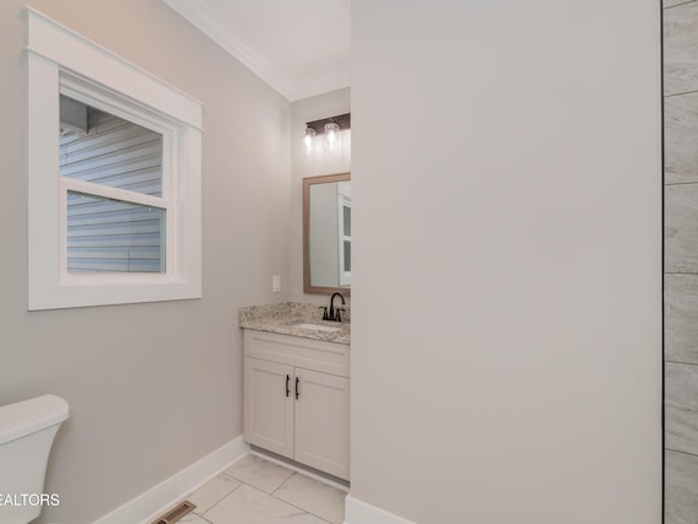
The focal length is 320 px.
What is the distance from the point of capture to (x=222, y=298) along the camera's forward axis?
2051 millimetres

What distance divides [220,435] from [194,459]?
0.19 m

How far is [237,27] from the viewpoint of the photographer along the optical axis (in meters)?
2.00

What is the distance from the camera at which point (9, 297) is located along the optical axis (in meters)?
1.15

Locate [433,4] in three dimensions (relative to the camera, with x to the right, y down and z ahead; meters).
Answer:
(0.36, -1.11, 1.40)

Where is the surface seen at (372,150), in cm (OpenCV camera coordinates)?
(11, -53, 155)

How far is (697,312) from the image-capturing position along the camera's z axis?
40.7 inches

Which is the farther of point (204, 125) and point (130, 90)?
point (204, 125)

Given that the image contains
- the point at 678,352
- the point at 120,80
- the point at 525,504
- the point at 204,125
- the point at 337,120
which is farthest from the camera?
the point at 337,120

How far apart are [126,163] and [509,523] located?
2405 mm

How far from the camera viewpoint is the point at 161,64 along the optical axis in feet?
5.51

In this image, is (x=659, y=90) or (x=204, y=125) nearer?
(x=659, y=90)

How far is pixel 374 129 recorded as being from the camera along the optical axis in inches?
60.6

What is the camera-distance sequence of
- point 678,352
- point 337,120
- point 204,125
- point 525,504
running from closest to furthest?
point 678,352 < point 525,504 < point 204,125 < point 337,120

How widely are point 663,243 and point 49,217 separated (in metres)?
2.22

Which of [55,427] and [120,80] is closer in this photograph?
[55,427]

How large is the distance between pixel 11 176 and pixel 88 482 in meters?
1.30

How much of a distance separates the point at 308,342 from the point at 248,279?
0.67 metres

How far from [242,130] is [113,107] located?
0.78m

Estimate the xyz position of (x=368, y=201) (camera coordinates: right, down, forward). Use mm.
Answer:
(91, -289, 1557)

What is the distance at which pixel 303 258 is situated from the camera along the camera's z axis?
101 inches

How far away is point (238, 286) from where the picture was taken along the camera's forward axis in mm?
2166

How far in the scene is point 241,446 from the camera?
7.04 ft
